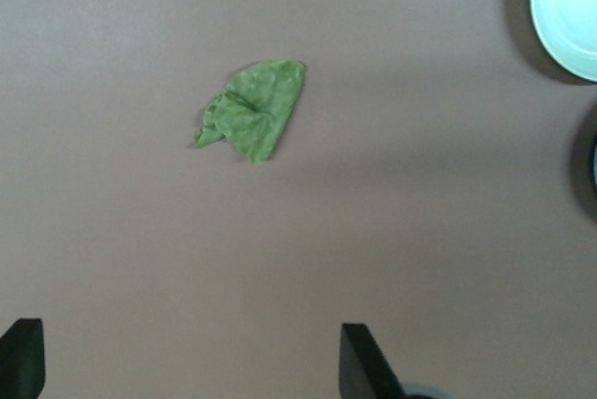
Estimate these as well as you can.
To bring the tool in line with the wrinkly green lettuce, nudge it right.
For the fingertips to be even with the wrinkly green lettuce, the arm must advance 388 millimeters.
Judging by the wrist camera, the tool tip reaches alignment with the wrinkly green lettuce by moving up.
